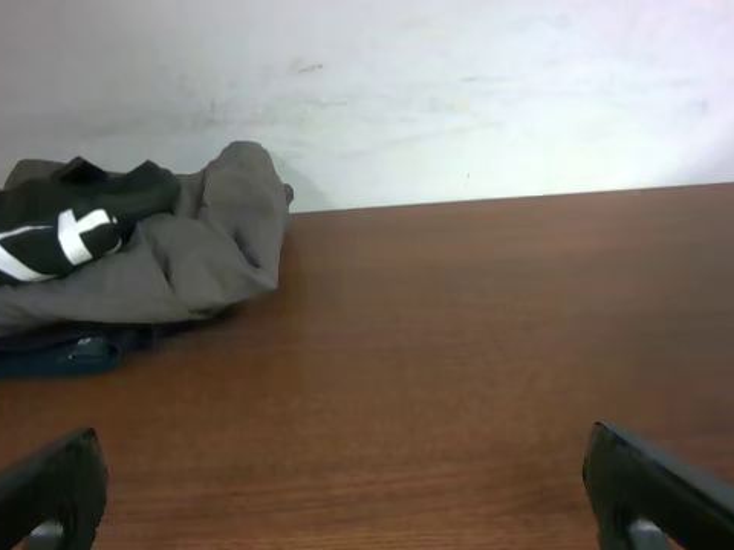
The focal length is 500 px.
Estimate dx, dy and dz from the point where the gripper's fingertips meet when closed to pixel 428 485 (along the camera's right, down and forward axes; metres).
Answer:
(0.039, 0.084, 0.184)

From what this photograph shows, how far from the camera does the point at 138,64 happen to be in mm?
536

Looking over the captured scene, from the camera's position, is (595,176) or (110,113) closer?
(110,113)

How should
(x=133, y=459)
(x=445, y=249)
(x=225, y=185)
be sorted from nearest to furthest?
1. (x=133, y=459)
2. (x=225, y=185)
3. (x=445, y=249)

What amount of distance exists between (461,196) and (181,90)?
1.158 feet

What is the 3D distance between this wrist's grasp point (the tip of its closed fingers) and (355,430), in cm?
23.2

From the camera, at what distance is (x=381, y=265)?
50.0 centimetres

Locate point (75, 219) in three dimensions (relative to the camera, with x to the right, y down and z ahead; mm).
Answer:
(-216, -41, 358)

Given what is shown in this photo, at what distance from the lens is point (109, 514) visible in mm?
270

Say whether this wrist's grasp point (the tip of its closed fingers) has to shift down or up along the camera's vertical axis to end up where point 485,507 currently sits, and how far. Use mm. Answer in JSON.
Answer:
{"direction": "down", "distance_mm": 91}

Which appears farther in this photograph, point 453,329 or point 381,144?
point 381,144

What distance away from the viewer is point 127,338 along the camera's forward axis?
0.378 meters

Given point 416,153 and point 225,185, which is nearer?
point 225,185

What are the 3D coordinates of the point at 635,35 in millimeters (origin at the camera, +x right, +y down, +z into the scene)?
(288, -258, 540)

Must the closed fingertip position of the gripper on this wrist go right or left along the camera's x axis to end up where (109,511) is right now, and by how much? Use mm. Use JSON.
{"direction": "left", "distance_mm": 141}

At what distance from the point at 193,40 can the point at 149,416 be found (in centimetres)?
40.1

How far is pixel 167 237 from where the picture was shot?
0.394 meters

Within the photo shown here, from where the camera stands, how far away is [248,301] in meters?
0.453

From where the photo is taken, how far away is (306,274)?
493 millimetres

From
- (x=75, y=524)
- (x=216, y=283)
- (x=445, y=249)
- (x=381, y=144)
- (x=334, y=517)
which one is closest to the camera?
(x=75, y=524)

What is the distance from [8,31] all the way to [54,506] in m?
0.629

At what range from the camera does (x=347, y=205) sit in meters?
0.628

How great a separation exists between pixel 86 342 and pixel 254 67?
1.120 feet

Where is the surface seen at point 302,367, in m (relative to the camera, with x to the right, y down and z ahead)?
(-0.049, 0.069, 0.371)

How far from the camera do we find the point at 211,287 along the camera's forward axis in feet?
1.233

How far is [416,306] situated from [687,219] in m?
0.339

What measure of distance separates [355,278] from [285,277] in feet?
0.231
